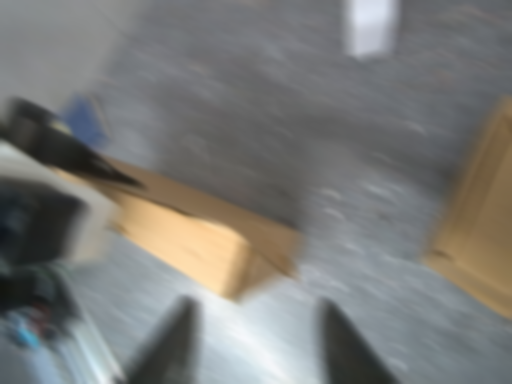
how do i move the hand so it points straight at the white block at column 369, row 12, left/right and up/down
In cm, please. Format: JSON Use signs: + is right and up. {"right_cm": 13.4, "up_cm": 12.3}
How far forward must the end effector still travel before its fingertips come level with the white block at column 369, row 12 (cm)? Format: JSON {"result_cm": 26.2}
